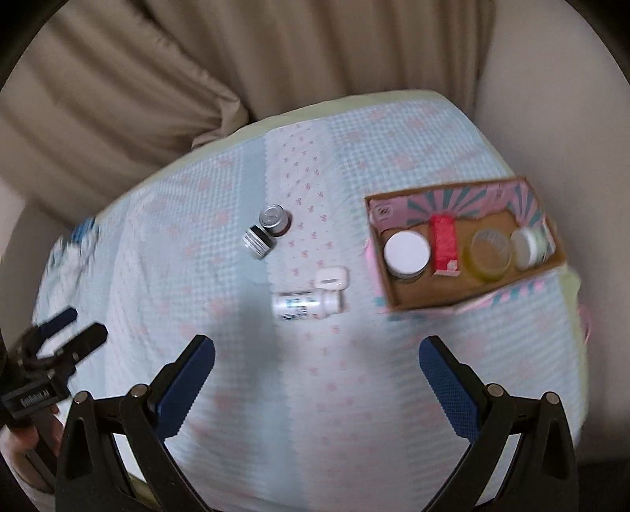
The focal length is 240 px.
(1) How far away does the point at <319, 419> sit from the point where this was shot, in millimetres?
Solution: Roughly 326mm from the viewpoint.
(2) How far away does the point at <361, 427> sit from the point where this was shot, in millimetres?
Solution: Roughly 304mm from the viewpoint.
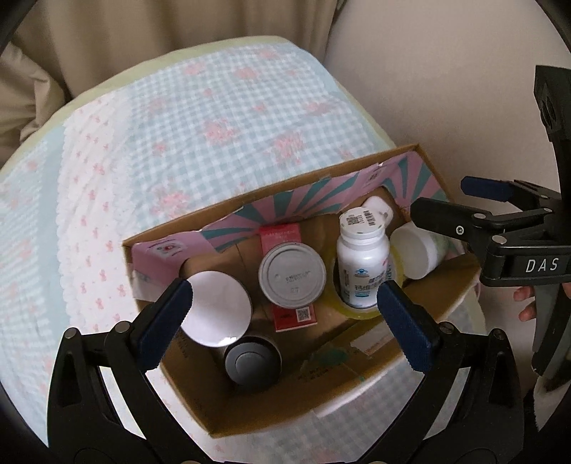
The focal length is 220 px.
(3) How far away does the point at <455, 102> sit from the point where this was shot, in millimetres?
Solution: Roughly 308mm from the viewpoint.
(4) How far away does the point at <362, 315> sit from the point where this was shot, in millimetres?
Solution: Roughly 197mm from the viewpoint.
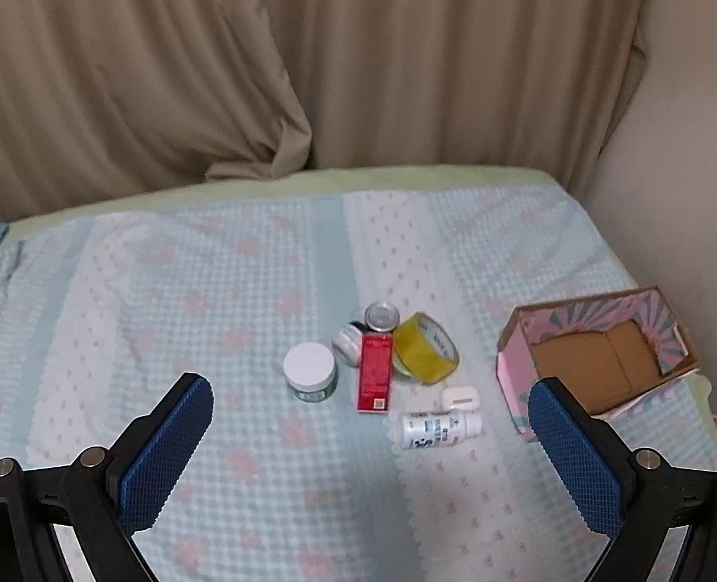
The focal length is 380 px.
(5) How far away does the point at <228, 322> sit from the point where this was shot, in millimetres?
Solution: Roughly 578mm from the viewpoint.
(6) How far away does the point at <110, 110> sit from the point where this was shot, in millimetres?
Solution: Roughly 675mm from the viewpoint.
